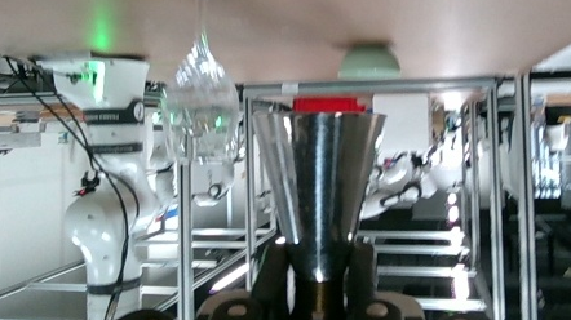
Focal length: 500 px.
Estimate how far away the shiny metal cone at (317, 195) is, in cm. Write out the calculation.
Physical size ~ 4.6 cm
Endpoints: (316, 280), (319, 114)
Size in pixels = sqrt((319 - 316)**2 + (280 - 114)**2) = 166 px
Depth = focal length * physical size / size in pixels = 500 * 4.6 / 166 = 13.9 cm
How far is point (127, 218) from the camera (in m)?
1.027
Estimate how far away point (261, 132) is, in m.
0.139
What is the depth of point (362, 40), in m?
0.977
